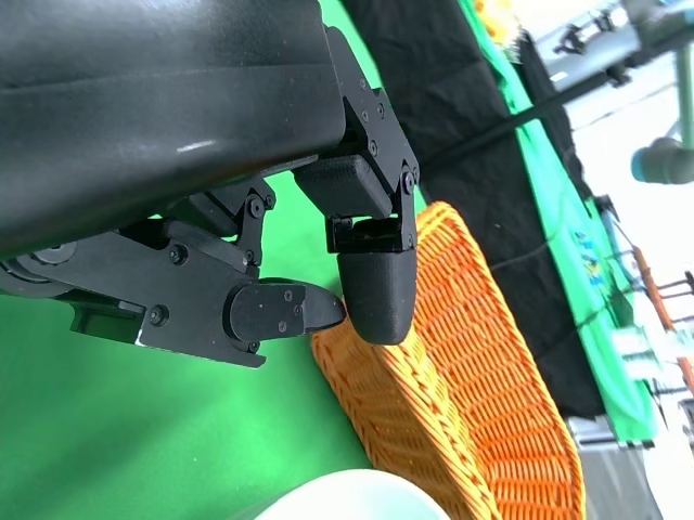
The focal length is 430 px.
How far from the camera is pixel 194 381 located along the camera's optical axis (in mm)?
216

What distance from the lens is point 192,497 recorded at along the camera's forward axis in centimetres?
19.6

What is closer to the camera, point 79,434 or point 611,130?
point 79,434

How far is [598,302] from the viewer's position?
2.678 feet

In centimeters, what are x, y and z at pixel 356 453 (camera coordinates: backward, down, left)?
(-28.8, 13.0, -0.1)

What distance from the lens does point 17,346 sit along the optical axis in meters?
0.16

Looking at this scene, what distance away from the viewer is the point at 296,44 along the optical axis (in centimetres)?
7.8

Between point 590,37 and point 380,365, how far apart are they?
130.6cm

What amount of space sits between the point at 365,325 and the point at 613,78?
0.71 metres

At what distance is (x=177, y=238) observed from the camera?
3.46 inches

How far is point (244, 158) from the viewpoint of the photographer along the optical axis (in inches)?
2.63

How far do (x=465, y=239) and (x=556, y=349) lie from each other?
601mm

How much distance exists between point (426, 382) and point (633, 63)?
2.194ft

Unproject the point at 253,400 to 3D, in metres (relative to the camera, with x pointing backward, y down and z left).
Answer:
(-0.239, 0.078, 0.057)

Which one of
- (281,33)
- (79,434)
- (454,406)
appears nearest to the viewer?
(281,33)

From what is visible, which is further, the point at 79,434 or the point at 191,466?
the point at 191,466

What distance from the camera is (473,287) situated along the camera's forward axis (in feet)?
1.24

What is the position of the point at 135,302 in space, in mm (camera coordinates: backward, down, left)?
(-74, 7, 38)

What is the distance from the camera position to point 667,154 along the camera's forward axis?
1203mm

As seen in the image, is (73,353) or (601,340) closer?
(73,353)

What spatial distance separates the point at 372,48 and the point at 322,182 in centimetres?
78.2

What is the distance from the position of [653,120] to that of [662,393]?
3.509 feet

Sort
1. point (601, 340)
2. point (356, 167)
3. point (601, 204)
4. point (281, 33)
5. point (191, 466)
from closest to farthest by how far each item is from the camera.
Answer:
point (281, 33) < point (356, 167) < point (191, 466) < point (601, 340) < point (601, 204)
